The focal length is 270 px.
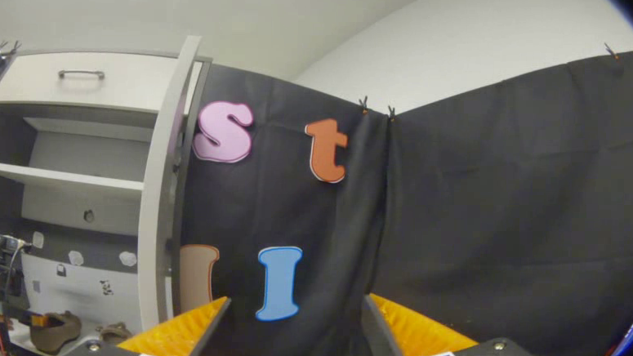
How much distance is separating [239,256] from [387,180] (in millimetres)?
662

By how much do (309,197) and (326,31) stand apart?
2.08 m

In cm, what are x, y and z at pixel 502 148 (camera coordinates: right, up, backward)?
(61.9, 12.0, -70.5)

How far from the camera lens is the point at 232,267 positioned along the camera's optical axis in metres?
0.69

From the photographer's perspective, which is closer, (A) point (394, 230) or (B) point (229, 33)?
(A) point (394, 230)

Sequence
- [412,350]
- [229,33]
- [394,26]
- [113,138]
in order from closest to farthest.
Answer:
[412,350] < [113,138] < [394,26] < [229,33]

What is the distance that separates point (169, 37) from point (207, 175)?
85.78 inches

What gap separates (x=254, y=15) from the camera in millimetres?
1824

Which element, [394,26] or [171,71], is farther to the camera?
[394,26]

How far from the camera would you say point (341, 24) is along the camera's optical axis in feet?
6.69

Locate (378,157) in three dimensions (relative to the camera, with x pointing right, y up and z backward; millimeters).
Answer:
(259, 95, -1065)

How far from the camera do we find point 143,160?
23.98 inches

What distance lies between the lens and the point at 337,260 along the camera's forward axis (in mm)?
844

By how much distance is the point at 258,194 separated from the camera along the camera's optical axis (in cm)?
78.8

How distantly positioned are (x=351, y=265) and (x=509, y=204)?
1.866 ft

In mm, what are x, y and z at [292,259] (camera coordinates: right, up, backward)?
(-73, -292, -788)

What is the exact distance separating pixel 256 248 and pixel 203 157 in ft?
1.14

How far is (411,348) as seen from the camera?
8.2 centimetres

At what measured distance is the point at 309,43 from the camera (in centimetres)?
231.5

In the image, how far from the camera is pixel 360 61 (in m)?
1.92

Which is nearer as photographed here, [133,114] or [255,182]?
[133,114]

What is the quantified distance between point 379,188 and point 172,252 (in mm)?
796

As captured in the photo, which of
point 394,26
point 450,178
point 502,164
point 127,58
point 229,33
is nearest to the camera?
point 127,58
